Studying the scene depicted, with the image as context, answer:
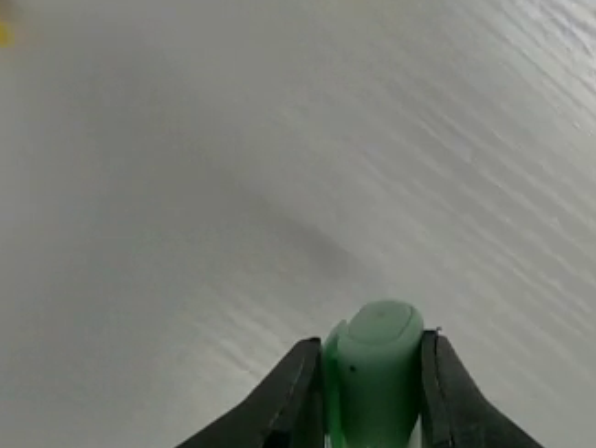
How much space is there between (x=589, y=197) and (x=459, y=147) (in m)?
0.037

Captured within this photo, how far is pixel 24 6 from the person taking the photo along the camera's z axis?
17.6 cm

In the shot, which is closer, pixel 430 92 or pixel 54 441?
pixel 430 92

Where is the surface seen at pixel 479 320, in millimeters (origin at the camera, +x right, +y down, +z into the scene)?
(48, 26, 189)

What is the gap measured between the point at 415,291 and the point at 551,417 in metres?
0.055

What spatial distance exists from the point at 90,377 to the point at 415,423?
12.8cm

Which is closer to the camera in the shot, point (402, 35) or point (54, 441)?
point (402, 35)

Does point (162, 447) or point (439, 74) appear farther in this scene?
point (162, 447)

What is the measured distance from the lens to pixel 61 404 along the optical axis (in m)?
0.203

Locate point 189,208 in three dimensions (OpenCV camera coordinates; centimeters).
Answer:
(-2.6, -0.4, 18.6)

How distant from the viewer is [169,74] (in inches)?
7.01

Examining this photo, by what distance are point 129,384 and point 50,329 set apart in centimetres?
2.5

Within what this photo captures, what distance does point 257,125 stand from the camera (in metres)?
0.180

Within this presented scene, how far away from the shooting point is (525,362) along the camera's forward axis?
19.1 centimetres

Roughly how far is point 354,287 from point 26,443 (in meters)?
0.101

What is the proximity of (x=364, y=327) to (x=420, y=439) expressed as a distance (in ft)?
0.146

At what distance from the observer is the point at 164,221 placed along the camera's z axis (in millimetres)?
188

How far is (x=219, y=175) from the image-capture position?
0.602ft

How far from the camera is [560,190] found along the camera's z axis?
0.178m

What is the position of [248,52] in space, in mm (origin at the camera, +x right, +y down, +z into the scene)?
(-11, -40, 176)

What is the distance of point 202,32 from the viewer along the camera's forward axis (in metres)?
0.175
